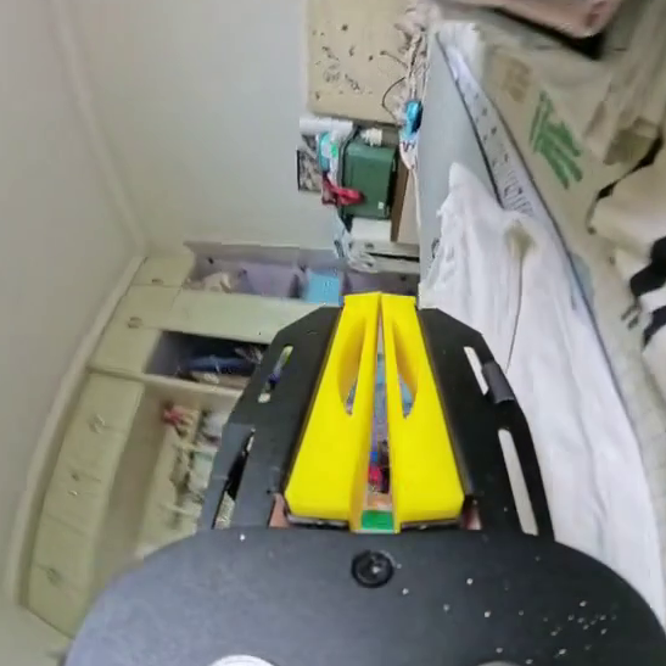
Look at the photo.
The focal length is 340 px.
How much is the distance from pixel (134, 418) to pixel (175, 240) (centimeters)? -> 203.7 cm.
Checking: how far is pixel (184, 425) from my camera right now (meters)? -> 3.295 m.
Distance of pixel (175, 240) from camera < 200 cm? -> No.
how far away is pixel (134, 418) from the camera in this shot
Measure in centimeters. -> 286.2 cm.
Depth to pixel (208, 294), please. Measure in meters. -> 3.464 m.
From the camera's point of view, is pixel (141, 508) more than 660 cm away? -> No.
